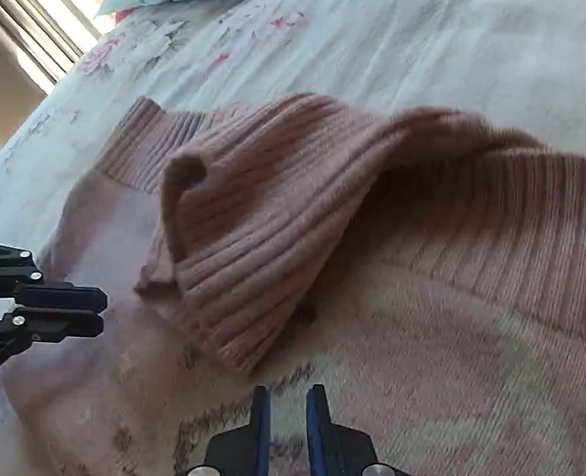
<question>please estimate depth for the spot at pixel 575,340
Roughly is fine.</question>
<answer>approx. 11 cm</answer>
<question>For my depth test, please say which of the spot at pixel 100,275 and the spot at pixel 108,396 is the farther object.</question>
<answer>the spot at pixel 100,275</answer>
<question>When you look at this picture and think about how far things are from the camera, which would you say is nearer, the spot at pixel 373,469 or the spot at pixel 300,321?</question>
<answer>the spot at pixel 373,469</answer>
